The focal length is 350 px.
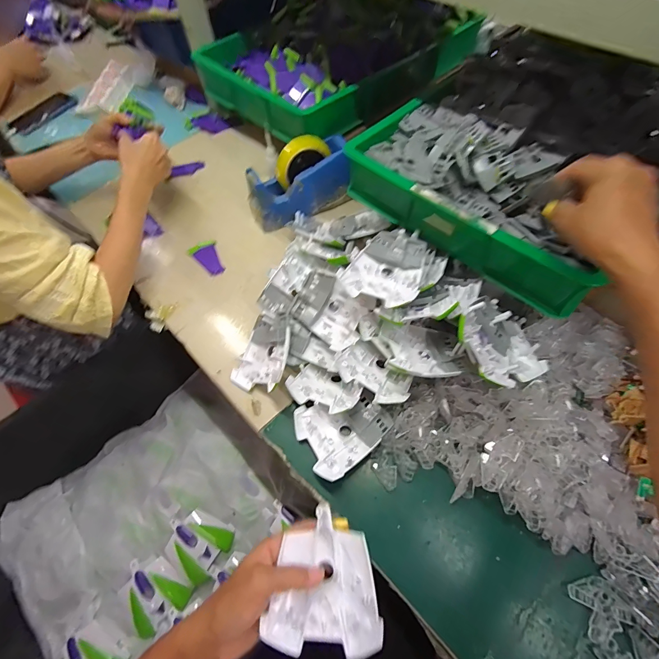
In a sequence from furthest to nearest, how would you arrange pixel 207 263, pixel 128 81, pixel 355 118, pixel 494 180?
pixel 128 81 → pixel 355 118 → pixel 207 263 → pixel 494 180

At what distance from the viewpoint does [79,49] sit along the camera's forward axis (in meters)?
1.047

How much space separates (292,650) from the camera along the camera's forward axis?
0.295 meters

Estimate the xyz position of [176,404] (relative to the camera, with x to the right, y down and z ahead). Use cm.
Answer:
(-32.5, 16.0, 74.1)

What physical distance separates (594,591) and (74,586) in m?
0.729

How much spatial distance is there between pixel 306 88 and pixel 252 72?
0.140 meters

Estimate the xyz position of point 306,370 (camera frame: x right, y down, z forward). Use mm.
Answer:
(-32, 58, 493)

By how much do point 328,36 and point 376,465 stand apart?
0.756 meters

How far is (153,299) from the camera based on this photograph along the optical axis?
1.921ft

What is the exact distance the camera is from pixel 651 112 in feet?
1.582

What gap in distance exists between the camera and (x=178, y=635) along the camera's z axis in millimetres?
292

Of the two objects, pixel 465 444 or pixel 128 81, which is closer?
pixel 465 444

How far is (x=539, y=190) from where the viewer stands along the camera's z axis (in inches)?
14.35

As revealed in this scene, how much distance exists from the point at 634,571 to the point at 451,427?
218 mm

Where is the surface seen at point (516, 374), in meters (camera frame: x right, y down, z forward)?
(0.231, 0.055, 0.430)

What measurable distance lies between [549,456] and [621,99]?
0.504 m

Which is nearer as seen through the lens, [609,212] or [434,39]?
[609,212]

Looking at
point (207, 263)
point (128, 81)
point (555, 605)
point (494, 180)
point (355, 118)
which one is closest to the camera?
point (555, 605)

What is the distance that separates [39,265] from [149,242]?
22.1 cm

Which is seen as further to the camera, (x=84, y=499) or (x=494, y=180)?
(x=84, y=499)

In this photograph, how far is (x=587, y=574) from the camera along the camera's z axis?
1.206 ft

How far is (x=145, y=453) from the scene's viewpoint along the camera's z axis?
68.1cm

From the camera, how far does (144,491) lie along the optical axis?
2.093 feet
